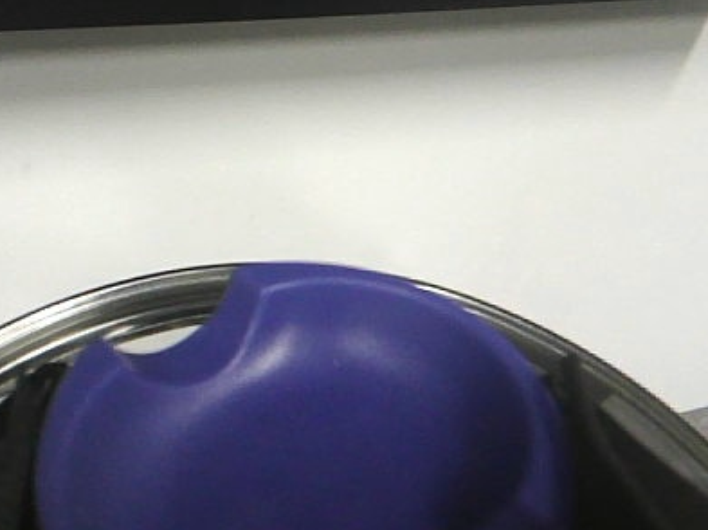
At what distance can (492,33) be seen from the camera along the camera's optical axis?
439mm

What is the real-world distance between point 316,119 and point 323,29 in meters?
0.04

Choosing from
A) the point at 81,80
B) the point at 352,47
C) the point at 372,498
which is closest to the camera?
the point at 372,498

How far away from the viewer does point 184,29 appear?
378 mm

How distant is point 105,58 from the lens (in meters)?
0.37

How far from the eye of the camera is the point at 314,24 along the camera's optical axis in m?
0.40

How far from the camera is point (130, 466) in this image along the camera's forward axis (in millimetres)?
110

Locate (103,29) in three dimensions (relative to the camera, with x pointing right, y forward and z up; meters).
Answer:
(-0.106, 0.365, 0.099)

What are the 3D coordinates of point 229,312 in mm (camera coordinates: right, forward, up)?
(-18, 126, -7)

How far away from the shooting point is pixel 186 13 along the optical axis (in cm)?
31.5

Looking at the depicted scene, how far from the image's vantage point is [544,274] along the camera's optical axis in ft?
1.73

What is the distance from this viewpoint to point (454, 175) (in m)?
0.47

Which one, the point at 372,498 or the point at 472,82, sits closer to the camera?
the point at 372,498

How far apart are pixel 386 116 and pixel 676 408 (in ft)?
1.06

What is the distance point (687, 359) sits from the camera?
0.61 metres

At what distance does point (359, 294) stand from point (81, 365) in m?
0.04

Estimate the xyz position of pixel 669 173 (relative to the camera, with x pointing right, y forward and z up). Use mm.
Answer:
(183, 527, 54)

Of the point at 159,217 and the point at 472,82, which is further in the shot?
the point at 472,82

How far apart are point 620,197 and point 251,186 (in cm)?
22.4

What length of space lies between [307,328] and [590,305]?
45.1 cm

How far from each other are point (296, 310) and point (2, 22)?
213 millimetres

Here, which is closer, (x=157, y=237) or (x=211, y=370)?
(x=211, y=370)

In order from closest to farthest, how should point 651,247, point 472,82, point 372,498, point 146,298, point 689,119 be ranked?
point 372,498 < point 146,298 < point 472,82 < point 689,119 < point 651,247
